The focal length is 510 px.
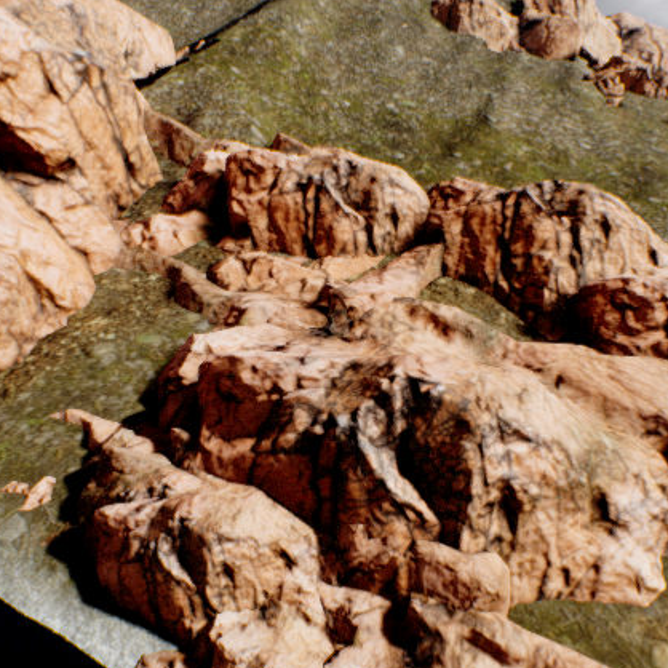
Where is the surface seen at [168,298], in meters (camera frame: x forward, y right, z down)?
(36.54, -11.72, -2.44)

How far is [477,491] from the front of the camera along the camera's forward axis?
61.3ft

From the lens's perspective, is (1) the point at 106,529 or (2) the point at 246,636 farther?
(1) the point at 106,529

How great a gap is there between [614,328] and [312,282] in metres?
20.4

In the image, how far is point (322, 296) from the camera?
1361 inches

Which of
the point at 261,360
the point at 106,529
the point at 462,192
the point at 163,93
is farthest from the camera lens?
the point at 163,93

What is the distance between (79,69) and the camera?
130 ft

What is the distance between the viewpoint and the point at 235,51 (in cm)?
6908

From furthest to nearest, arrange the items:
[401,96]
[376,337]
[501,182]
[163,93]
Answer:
1. [401,96]
2. [163,93]
3. [501,182]
4. [376,337]

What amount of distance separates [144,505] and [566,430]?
17.4 meters

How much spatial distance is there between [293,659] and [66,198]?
35.7m

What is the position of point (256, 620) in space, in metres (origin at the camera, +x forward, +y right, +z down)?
(17.88, -2.83, 10.45)

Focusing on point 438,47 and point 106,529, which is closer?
point 106,529

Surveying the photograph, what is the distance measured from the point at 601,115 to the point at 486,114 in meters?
17.5

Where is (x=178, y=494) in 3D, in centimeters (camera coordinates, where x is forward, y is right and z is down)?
(2034, -633, 655)

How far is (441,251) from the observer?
41.1m

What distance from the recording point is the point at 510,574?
757 inches

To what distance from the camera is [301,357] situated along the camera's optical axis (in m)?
23.6

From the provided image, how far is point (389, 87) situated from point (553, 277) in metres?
47.8

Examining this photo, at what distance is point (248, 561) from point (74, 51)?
39843 mm

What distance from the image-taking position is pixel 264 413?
22.2 m

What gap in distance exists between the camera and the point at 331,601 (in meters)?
18.3

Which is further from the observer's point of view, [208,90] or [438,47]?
[438,47]
